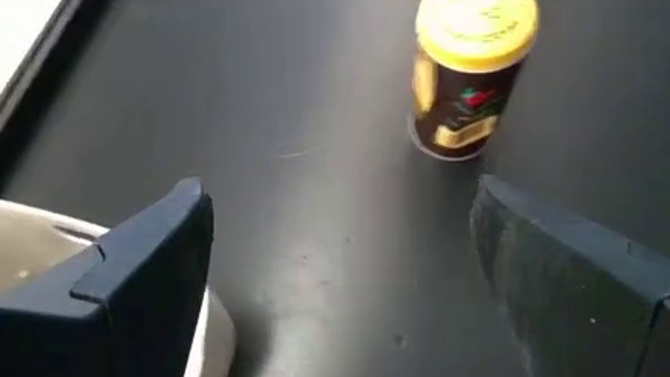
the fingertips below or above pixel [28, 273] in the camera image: above
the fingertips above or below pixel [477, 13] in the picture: below
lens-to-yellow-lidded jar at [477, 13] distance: 8.3in
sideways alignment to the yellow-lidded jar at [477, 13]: right by 2.6in
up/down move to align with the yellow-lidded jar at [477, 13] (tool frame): up by 1.0in
